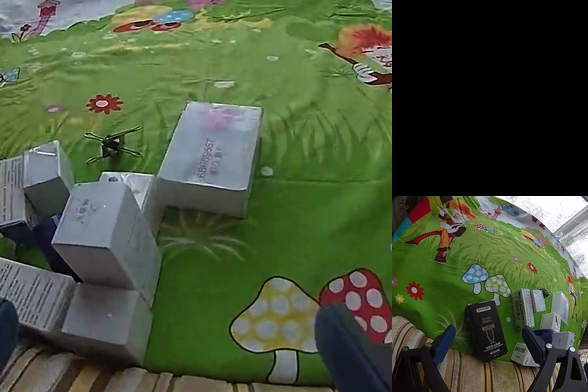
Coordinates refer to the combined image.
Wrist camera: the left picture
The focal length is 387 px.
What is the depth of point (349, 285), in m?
0.24
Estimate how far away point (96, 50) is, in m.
0.48
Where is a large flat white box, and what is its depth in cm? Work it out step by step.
Location: (215, 155)
Opposite edges: (165, 152), (253, 163)
Size in pixels = sqrt((253 - 165)^2 + (163 - 152)^2) = 89 px
Actual size: about 6.6 cm
Distance = focal length * actual size / size in pixels = 387 * 6.6 / 89 = 28.7 cm
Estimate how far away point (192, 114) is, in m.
0.31
